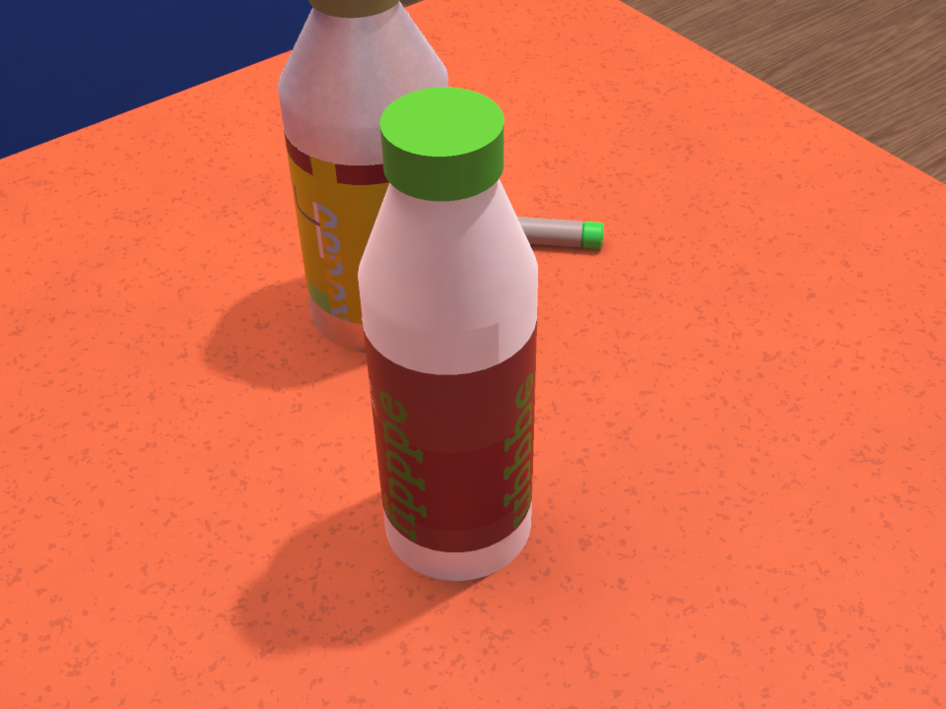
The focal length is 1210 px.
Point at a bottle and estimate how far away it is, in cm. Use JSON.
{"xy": [450, 339], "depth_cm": 30.9}
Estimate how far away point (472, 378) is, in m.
0.32
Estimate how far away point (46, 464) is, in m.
0.42
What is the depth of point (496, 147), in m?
0.29
